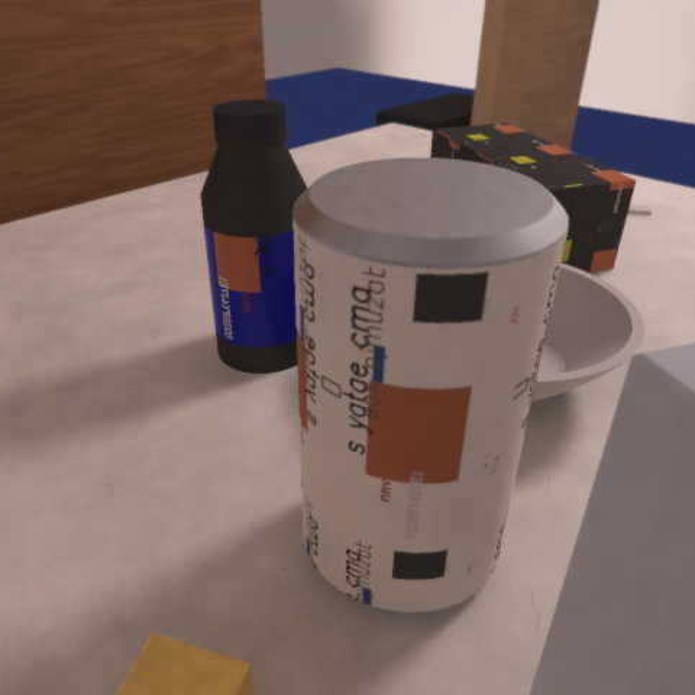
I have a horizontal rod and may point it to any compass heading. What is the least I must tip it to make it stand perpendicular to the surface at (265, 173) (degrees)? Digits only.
25
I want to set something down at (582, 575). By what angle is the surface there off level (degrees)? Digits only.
90
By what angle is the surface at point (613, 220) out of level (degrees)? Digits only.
90
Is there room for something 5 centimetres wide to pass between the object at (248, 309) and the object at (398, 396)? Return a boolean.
true
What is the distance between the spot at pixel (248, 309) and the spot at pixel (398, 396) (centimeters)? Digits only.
15
